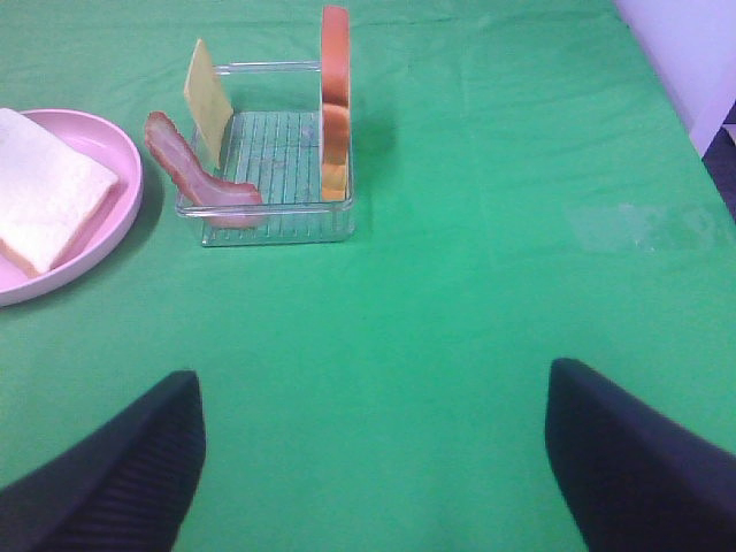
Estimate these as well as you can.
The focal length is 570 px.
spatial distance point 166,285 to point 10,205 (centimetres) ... 13.9
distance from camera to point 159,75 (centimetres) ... 60.3
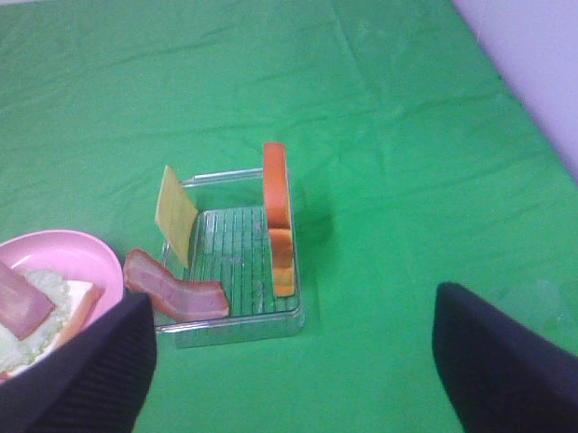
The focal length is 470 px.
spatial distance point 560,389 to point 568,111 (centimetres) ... 59.9
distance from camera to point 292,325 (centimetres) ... 43.2
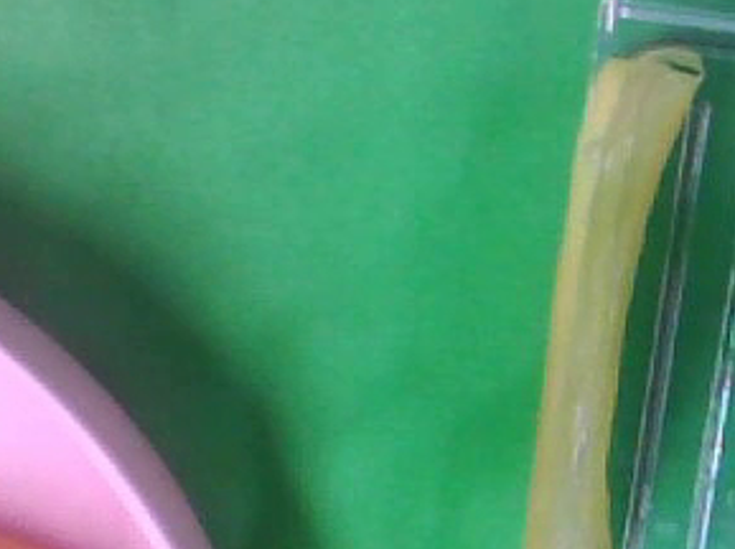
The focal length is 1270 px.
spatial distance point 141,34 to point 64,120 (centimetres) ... 2.1
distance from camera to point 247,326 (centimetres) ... 23.1
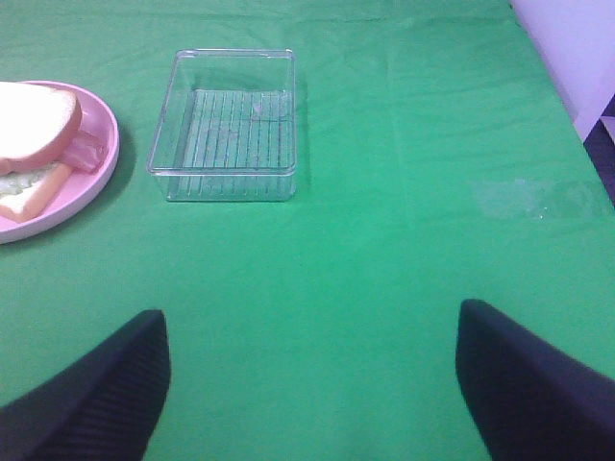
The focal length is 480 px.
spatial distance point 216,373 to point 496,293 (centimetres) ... 23.4
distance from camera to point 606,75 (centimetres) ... 55.8
